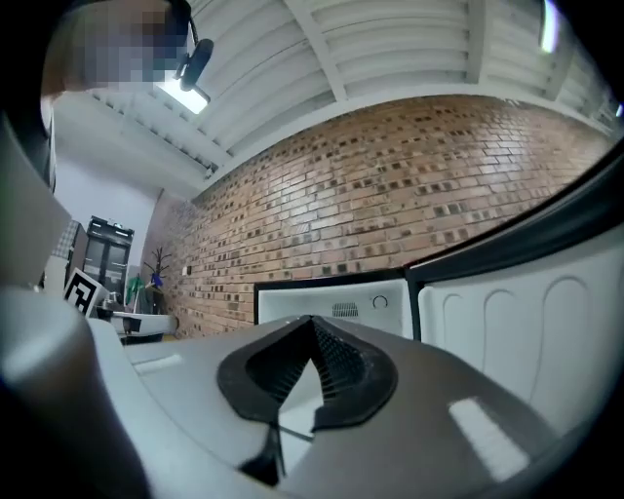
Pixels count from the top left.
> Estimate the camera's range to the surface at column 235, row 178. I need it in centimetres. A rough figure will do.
approx. 129 cm
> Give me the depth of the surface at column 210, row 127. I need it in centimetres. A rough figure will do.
approx. 118 cm
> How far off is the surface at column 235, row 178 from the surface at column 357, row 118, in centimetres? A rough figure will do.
approx. 120 cm
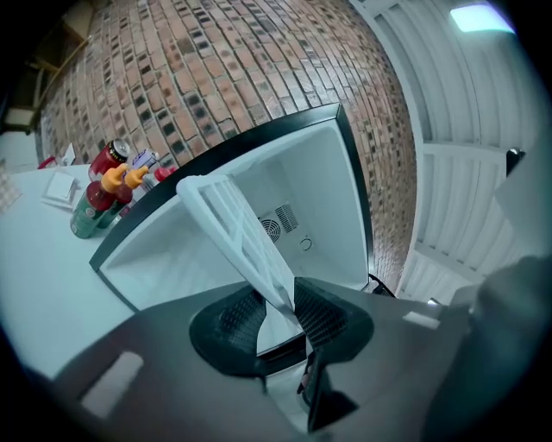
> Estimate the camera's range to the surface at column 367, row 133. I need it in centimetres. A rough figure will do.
approx. 54 cm
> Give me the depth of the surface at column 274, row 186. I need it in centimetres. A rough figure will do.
approx. 35 cm
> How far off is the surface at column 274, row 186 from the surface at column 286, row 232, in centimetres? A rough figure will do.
approx. 15 cm
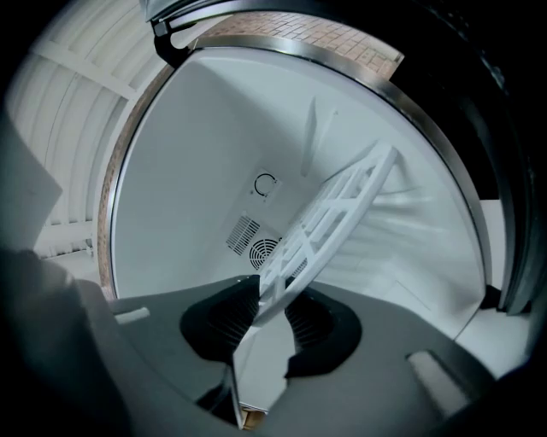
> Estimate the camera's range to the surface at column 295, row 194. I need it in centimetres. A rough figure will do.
approx. 25 cm
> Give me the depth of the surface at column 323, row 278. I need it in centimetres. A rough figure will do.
approx. 26 cm
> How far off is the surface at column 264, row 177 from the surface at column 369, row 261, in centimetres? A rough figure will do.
approx. 29 cm
